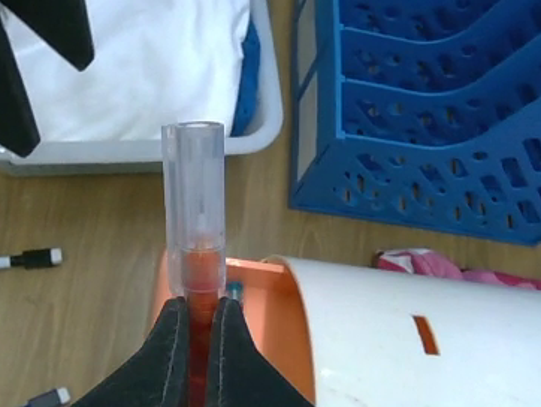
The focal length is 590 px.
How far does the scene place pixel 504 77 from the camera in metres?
0.453

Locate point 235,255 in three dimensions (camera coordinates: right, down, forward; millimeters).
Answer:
(-32, 46, 521)

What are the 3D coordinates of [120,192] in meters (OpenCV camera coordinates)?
(-0.135, -0.010, 0.520)

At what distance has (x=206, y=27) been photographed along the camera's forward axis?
467mm

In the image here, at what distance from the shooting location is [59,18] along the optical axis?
305 mm

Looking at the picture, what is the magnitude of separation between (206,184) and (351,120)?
38.6 centimetres

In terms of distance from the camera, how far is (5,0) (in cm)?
30.2

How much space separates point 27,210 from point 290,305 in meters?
0.289

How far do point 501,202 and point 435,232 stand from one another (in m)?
0.074

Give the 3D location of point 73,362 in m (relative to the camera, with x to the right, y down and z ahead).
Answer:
(-0.155, 0.126, 0.448)

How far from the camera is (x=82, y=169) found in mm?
492

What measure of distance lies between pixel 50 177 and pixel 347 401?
0.372m

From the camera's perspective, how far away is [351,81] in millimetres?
469

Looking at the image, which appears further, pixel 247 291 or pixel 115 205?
pixel 115 205

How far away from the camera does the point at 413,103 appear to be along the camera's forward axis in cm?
49.0

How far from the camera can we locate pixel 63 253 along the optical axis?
483 millimetres

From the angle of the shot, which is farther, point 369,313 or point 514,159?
point 514,159

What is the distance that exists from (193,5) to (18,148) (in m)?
0.269

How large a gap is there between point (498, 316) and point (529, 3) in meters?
0.277

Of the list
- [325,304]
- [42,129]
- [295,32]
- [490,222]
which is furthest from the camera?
[295,32]

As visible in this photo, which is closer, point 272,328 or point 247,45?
point 272,328

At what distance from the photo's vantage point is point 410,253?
52.4cm

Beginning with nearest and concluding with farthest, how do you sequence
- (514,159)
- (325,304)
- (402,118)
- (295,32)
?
(325,304) < (514,159) < (402,118) < (295,32)
